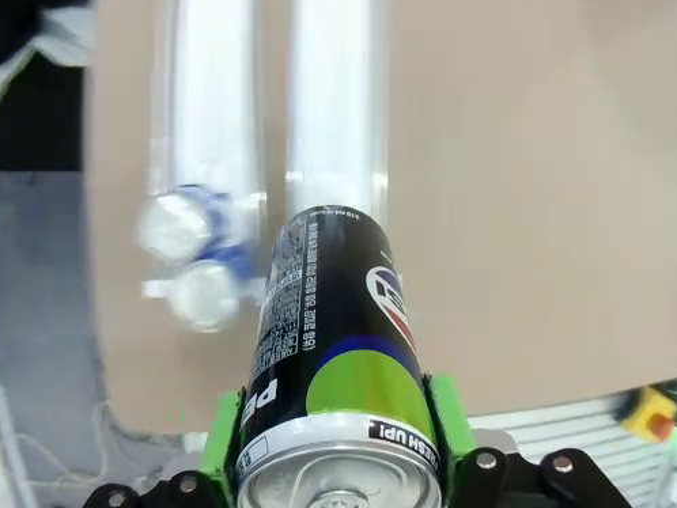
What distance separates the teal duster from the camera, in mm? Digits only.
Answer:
teal duster not visible
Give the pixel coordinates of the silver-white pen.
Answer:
silver-white pen not found
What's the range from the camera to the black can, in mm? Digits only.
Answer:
125
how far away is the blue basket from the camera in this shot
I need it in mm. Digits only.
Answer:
not visible
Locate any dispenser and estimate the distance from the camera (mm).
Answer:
337,84, 447 millimetres
